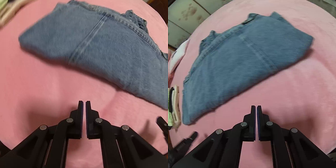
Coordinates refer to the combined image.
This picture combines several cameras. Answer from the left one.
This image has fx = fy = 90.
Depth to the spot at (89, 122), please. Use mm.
81 mm.
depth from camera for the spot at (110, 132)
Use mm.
63 mm.
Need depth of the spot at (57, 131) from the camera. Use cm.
6.4 cm.
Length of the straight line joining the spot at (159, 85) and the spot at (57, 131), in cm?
33.5 cm.
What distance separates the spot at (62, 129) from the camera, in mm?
67 mm.
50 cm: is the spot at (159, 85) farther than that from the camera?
No.
